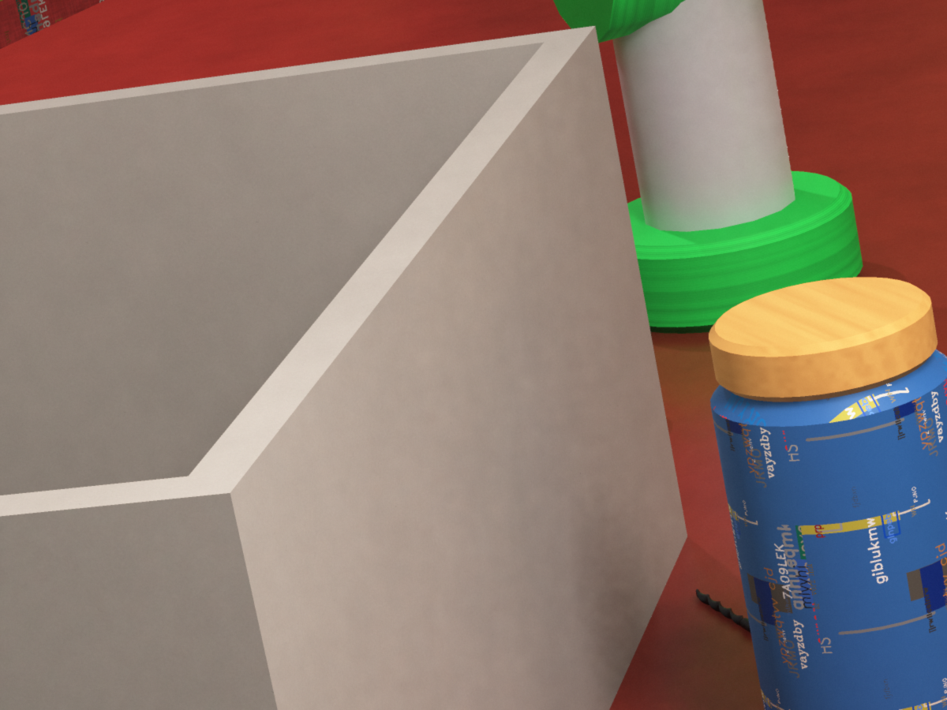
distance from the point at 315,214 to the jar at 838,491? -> 275 mm
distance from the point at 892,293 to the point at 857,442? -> 48 mm
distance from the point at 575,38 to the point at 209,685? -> 389 mm
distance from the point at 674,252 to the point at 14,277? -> 293 mm
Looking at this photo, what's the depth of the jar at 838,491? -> 941 mm
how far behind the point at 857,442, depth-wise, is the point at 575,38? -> 187 mm
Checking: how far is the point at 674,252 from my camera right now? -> 1382 mm
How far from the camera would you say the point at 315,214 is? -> 1163 mm
